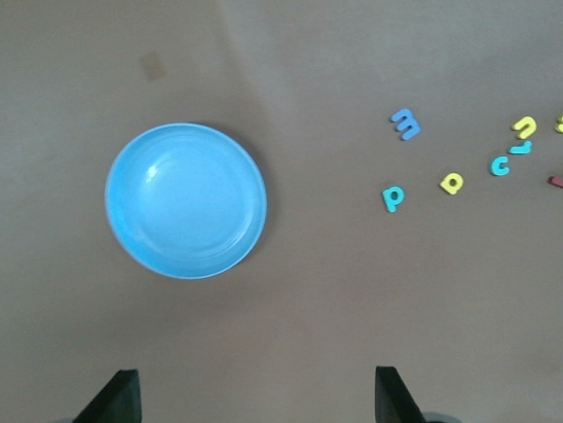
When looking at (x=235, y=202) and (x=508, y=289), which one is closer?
(x=235, y=202)

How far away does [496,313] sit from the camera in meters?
0.568

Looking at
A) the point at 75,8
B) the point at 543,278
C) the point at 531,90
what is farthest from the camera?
the point at 543,278

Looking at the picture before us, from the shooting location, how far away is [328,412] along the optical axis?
0.597 metres

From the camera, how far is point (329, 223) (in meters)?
0.532

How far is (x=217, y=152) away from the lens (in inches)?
19.66

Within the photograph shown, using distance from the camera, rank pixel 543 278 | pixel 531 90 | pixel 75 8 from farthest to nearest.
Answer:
1. pixel 543 278
2. pixel 531 90
3. pixel 75 8

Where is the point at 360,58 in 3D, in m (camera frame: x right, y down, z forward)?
(0.096, -0.186, 0.488)

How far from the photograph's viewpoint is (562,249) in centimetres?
54.9

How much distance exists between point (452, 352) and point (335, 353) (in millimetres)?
176

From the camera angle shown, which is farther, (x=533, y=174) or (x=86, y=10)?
(x=533, y=174)

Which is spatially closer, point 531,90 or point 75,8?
point 75,8

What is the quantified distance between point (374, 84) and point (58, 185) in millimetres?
421

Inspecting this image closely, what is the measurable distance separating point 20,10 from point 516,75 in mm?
600

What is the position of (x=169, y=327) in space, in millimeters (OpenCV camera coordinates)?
(-159, 164, 559)

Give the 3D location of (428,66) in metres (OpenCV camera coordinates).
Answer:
(0.182, -0.178, 0.492)

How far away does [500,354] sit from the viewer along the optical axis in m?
0.583

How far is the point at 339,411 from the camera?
597 mm

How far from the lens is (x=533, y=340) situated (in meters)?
0.579

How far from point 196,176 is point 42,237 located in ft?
0.735

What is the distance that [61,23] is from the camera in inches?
18.52

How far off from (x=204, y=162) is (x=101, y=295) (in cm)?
23.8

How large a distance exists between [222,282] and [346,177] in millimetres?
220
